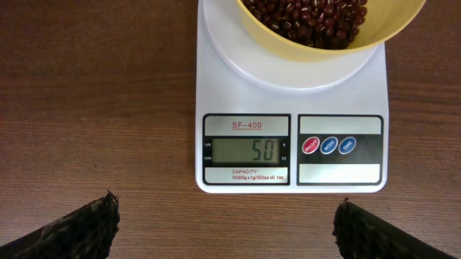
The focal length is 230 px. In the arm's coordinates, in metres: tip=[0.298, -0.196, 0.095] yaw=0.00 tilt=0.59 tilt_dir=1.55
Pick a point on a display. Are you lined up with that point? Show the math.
Display: at (234, 150)
Spot straight below the gripper: (227, 188)
Offset right in the image: about 0.005 m
Offset up in the image: about 0.029 m
Image right, in the arm's axes = (cos(yaw), sin(yaw)) = (cos(0.00), sin(0.00)) = (1.000, 0.000)
Image up, in the arm's axes = (-sin(yaw), cos(yaw)) = (0.000, 1.000)
Move = offset right * image right + offset up * image up = 0.005 * (1.000, 0.000) + 0.029 * (0.000, 1.000) = (0.005, 0.029) m
Goal = tip + move = (0.298, -0.196) + (0.005, 0.029) = (0.303, -0.167) m
Distance to move = sqrt(0.005^2 + 0.029^2) = 0.029 m
Lined up (within 0.02 m)? 0.029 >= 0.02, so no
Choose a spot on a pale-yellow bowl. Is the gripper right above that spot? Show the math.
Pale-yellow bowl: at (391, 14)
Spot straight below the gripper: (227, 188)
Offset right in the image: about 0.099 m
Offset up in the image: about 0.111 m
Image right, in the arm's axes = (cos(yaw), sin(yaw)) = (cos(0.00), sin(0.00)) = (1.000, 0.000)
Image up, in the arm's axes = (-sin(yaw), cos(yaw)) = (0.000, 1.000)
Move = offset right * image right + offset up * image up = 0.099 * (1.000, 0.000) + 0.111 * (0.000, 1.000) = (0.099, 0.111) m
Goal = tip + move = (0.298, -0.196) + (0.099, 0.111) = (0.397, -0.085) m
Distance to move = sqrt(0.099^2 + 0.111^2) = 0.149 m
Lined up (within 0.02 m)? 0.149 >= 0.02, so no
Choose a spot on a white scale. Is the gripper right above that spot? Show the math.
White scale: at (292, 116)
Spot straight below the gripper: (227, 188)
Offset right in the image: about 0.050 m
Offset up in the image: about 0.056 m
Image right, in the arm's axes = (cos(yaw), sin(yaw)) = (cos(0.00), sin(0.00)) = (1.000, 0.000)
Image up, in the arm's axes = (-sin(yaw), cos(yaw)) = (0.000, 1.000)
Move = offset right * image right + offset up * image up = 0.050 * (1.000, 0.000) + 0.056 * (0.000, 1.000) = (0.050, 0.056) m
Goal = tip + move = (0.298, -0.196) + (0.050, 0.056) = (0.348, -0.140) m
Distance to move = sqrt(0.050^2 + 0.056^2) = 0.075 m
Lined up (within 0.02 m)? 0.075 >= 0.02, so no
